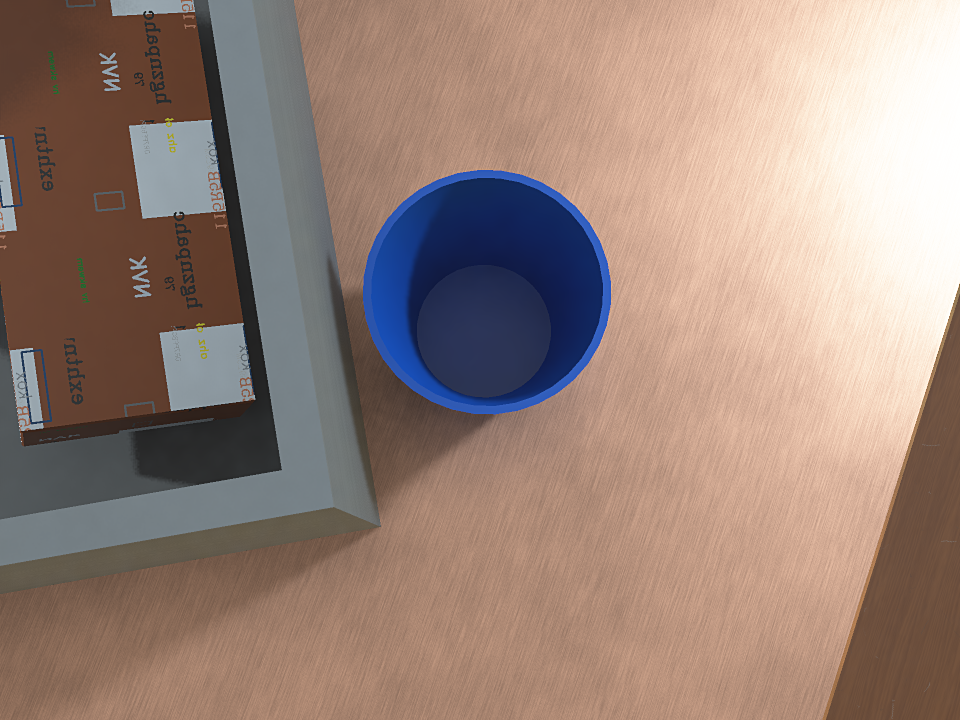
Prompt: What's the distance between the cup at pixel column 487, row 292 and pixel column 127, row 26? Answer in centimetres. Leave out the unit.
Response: 18.3

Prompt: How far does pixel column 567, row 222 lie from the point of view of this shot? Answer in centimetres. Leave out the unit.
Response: 53.7

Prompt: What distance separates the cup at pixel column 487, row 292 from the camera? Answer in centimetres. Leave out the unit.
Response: 61.6

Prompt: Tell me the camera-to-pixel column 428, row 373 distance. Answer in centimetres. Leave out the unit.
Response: 59.6

